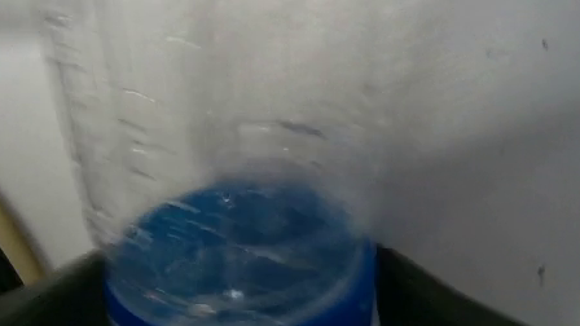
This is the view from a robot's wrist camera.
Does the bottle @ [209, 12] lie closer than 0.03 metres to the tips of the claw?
No
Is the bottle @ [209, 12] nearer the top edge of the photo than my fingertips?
Yes
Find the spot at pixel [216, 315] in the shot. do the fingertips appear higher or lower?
Higher
